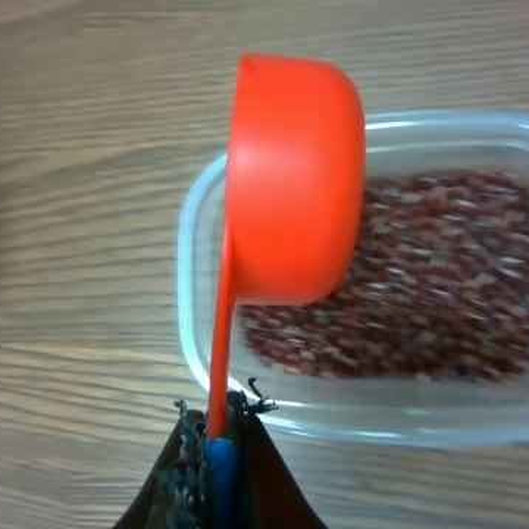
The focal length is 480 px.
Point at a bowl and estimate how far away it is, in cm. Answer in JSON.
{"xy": [375, 410], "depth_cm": 24.0}
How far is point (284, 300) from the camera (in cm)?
11.2
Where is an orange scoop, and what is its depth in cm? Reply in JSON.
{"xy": [297, 122], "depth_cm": 9.8}
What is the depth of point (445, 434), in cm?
21.9
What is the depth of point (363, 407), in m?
0.241
